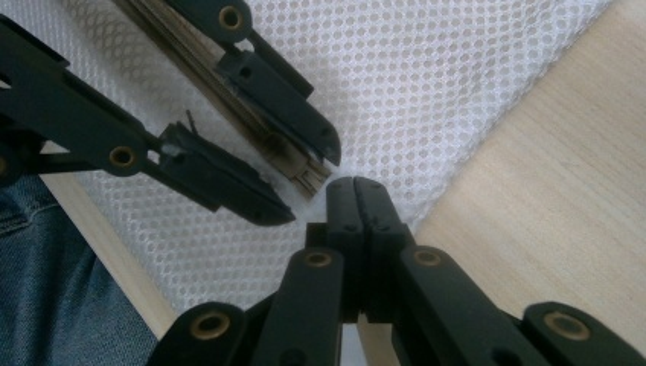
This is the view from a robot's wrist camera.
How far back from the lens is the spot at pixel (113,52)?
Roughly 12.2 cm.
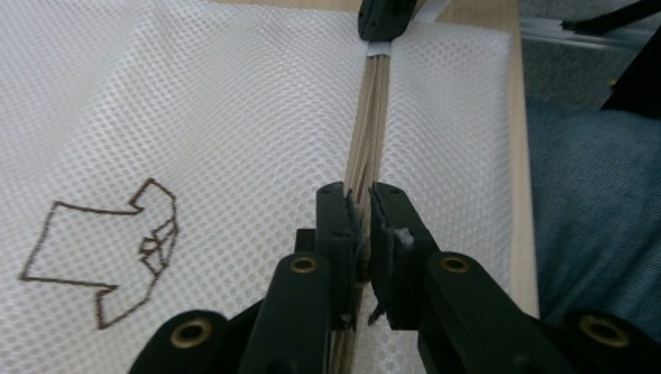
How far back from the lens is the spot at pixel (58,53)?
Roughly 18.8 cm.
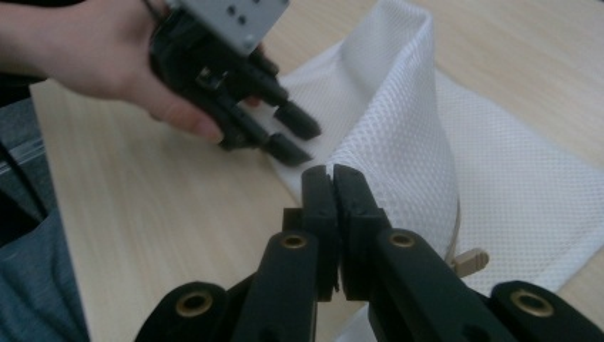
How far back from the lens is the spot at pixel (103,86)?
Roughly 19.4 cm.
